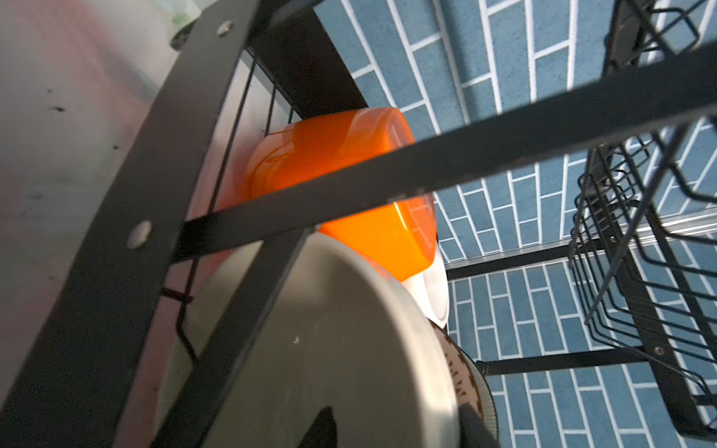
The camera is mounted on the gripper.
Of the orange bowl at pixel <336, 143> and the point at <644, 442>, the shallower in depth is the orange bowl at pixel <336, 143>.
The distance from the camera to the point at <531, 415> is 0.499 m.
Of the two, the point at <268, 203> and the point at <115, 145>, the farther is the point at <115, 145>.
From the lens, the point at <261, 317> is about 0.073 m away.
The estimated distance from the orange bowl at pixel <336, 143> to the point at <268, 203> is 0.096 m.
